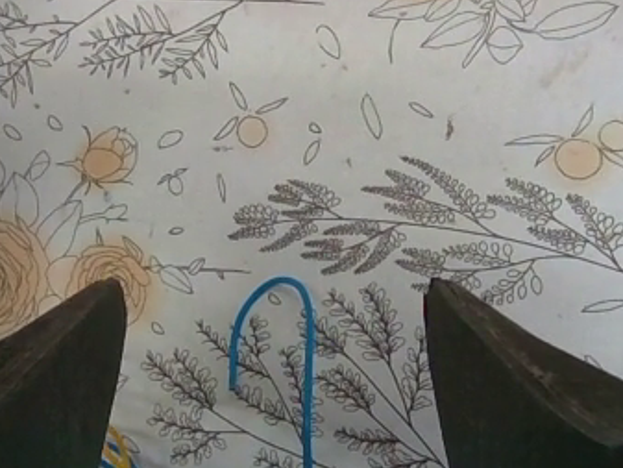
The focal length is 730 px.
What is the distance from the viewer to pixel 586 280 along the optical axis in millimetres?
191

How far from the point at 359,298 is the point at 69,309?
9.9 cm

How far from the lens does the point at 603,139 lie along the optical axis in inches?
7.46

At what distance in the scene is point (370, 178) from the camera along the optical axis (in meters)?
0.203

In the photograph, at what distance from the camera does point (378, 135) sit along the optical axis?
0.202 m

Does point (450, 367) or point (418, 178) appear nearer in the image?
point (450, 367)

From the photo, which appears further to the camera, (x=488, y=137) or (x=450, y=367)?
(x=488, y=137)

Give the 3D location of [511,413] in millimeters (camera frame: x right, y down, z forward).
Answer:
(26, 23, 97)

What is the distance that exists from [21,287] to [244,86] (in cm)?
9.6

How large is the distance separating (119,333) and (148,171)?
84mm

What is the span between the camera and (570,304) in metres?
0.192

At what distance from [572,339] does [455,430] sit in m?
0.078

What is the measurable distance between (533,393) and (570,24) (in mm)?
132

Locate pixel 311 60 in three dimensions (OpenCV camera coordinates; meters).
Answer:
(0.000, -0.049, 0.205)

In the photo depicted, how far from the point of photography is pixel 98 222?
0.220 m

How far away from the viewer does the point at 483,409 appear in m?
0.110

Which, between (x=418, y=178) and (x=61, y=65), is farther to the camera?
(x=61, y=65)

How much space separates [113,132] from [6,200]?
43 mm

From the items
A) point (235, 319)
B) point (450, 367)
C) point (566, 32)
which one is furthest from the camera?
point (235, 319)

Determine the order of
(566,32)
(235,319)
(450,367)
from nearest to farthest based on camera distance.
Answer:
1. (450,367)
2. (566,32)
3. (235,319)

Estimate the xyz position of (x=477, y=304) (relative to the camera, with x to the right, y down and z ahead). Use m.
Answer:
(0.029, 0.012, 0.129)

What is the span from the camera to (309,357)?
20.7 cm

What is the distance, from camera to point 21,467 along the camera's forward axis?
0.091 m
